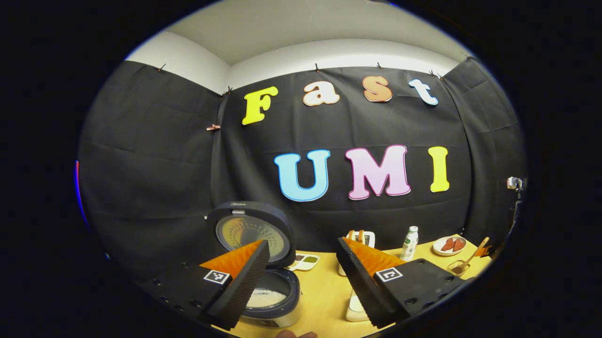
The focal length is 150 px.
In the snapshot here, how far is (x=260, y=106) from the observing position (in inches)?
38.67

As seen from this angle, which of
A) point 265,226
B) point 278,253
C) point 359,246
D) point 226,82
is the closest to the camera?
point 359,246

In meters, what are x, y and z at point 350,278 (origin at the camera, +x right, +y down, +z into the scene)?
(0.039, 0.095, 0.085)

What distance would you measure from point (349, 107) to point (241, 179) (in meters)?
0.872

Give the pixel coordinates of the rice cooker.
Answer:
[277, 305]

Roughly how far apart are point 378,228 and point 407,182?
0.328 metres

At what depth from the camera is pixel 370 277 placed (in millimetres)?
64

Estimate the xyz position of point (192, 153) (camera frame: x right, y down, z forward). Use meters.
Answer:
(-0.749, -0.146, 0.835)

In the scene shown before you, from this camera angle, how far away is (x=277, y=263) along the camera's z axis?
1.180 ft

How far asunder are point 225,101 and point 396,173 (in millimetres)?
1454

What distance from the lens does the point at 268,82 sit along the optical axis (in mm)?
998

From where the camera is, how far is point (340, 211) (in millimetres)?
793

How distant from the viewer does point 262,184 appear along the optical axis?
36.81 inches

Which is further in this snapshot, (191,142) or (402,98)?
(191,142)

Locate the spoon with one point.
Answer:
[481, 246]

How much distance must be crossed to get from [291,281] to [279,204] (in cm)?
60.9

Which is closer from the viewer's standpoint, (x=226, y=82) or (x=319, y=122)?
(x=319, y=122)

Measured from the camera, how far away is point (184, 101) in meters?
0.735

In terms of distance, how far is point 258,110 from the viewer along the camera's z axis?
3.223 ft
